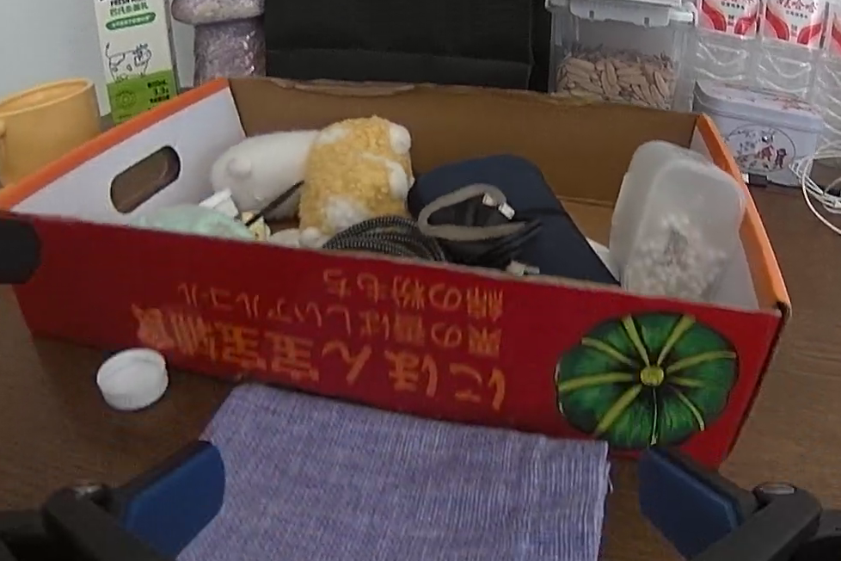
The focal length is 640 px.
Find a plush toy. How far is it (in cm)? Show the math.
Pixel: (358, 175)
Opposite edges: (304, 182), (411, 180)
Size in pixels = √((411 − 304)² + (182 − 180)²) = 107 px
Real size ≈ 5.4 cm
Distance from the camera = focal length × real size ÷ size in pixels = 640 × 5.4 ÷ 107 = 32.3 cm
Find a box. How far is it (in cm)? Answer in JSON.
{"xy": [396, 334], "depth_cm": 21.2}
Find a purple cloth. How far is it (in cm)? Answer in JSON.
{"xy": [353, 512], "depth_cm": 19.5}
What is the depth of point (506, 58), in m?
0.50
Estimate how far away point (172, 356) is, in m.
0.25
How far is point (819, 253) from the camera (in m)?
0.36
